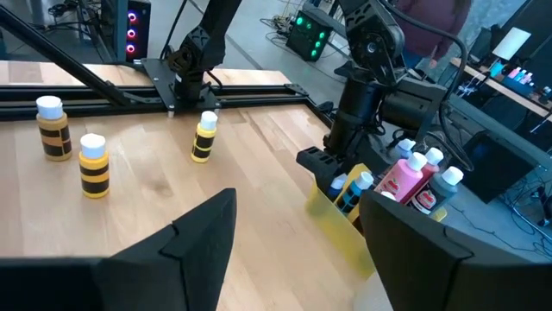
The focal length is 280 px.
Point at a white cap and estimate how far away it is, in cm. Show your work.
Position in the image: (48, 103)
Edges: (49, 96), (49, 119)
Span in pixels = 119 - 96 = 23 px
Physical span: about 3.2 cm
Depth = focal length * physical span / span in pixels = 280 * 3.2 / 23 = 39.0 cm
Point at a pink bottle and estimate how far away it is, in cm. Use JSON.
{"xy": [405, 175], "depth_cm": 49.3}
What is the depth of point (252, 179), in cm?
54.4
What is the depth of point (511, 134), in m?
2.478
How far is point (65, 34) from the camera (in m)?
2.131
